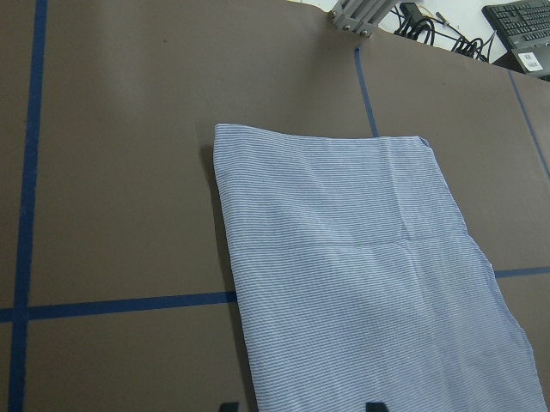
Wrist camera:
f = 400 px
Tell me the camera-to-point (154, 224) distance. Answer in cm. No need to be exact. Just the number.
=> 36
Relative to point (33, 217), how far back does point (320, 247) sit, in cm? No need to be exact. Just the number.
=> 11
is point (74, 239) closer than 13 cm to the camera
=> No.
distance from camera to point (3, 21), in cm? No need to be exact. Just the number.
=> 36
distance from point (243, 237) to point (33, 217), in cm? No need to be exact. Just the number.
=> 18
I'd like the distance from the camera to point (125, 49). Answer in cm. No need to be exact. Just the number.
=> 41
